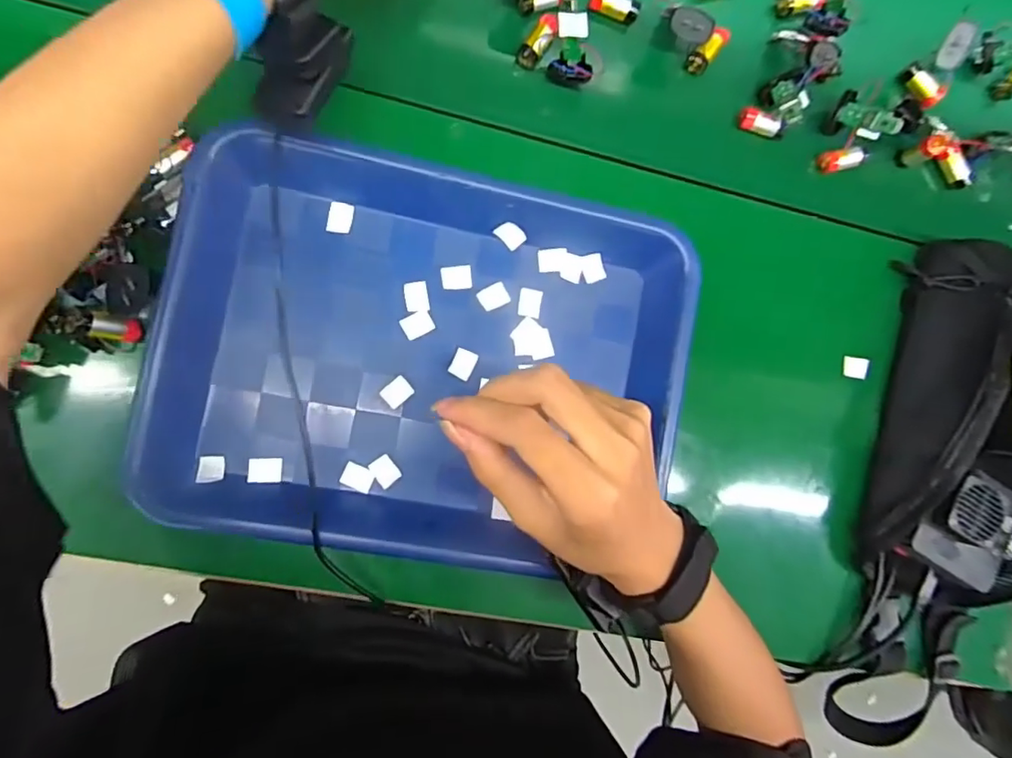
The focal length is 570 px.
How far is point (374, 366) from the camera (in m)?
0.36
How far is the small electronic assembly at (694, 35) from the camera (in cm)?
41.6
